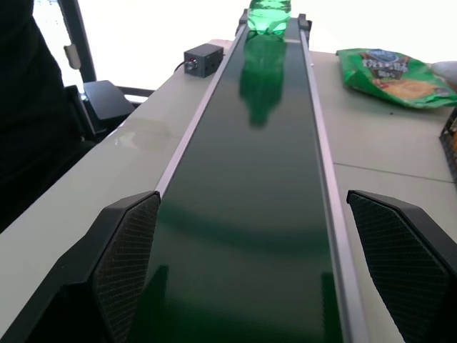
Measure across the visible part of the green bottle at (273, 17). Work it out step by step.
Actual size ≈ 5.9 cm
Opposite edges: (248, 17), (289, 17)
Size in pixels = 289 - 248 = 41 px
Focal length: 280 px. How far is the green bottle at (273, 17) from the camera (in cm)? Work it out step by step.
Distance = focal length × actual size / size in pixels = 280 × 5.9 / 41 = 40.3 cm
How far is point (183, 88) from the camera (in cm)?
42.1
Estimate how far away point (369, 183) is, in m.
0.265
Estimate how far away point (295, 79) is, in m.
0.260
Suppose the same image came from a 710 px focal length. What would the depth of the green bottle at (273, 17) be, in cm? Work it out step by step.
Distance = focal length × actual size / size in pixels = 710 × 5.9 / 41 = 102.2 cm
